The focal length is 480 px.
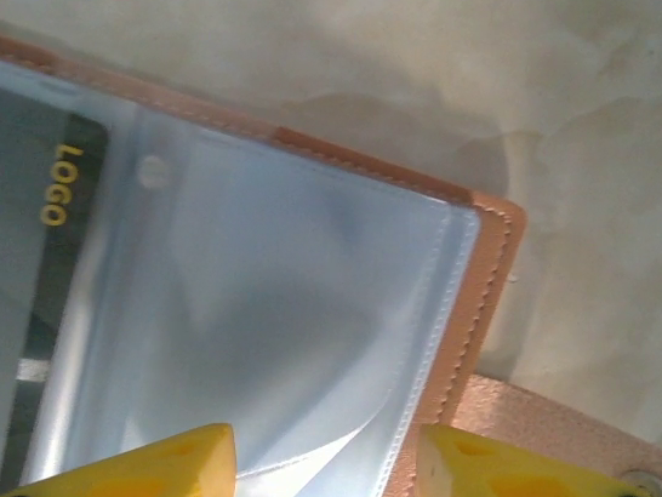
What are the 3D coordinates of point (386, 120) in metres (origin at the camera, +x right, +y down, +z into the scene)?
(0.012, -0.027, 0.103)

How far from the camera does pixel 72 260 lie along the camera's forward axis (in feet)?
0.30

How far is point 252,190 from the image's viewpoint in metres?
0.09

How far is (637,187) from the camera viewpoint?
0.11 meters

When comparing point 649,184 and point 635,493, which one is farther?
point 649,184

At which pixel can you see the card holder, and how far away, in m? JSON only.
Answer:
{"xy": [301, 287], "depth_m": 0.098}

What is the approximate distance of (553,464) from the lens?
7.2cm

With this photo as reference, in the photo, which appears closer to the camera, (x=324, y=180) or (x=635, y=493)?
(x=635, y=493)

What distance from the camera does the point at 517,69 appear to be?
0.10 meters

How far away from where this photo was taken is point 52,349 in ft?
0.30

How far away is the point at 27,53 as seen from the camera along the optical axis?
9.0 centimetres

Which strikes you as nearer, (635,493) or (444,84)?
(635,493)

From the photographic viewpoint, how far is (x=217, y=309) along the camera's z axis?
3.82 inches

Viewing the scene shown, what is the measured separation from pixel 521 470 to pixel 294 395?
0.05 meters

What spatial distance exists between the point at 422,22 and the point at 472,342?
0.07 metres

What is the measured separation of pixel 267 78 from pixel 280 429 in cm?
7.5

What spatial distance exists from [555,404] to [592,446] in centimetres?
1.8

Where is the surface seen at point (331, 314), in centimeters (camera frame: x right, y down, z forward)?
(0.0, 1.4, 10.0)
